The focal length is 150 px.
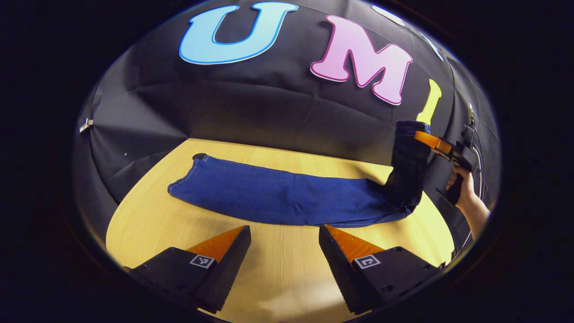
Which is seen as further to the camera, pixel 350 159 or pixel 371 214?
pixel 350 159

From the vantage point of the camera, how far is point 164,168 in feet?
1.109

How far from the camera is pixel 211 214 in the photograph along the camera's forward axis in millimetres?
265

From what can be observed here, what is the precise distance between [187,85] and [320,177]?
55.0 centimetres

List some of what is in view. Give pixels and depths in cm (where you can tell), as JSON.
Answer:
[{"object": "black cloth booth wall", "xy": [269, 112], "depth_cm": 41.3}, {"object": "wooden table", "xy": [278, 278]}]

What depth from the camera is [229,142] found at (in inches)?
20.75

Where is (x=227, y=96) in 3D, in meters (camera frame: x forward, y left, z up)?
(0.359, 0.176, 0.231)

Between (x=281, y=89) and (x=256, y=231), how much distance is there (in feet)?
1.319

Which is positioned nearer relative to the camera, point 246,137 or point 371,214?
point 371,214

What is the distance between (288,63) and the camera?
0.283 metres

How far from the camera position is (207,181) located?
0.335m

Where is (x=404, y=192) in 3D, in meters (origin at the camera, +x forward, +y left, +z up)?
(0.324, -0.366, -0.100)

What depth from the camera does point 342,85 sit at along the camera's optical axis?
0.325 m

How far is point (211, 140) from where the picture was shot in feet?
1.708

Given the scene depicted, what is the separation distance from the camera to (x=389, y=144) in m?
0.495

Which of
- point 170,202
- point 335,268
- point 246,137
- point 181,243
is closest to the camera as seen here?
point 335,268

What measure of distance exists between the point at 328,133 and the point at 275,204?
31.9cm

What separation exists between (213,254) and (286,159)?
1.426 feet
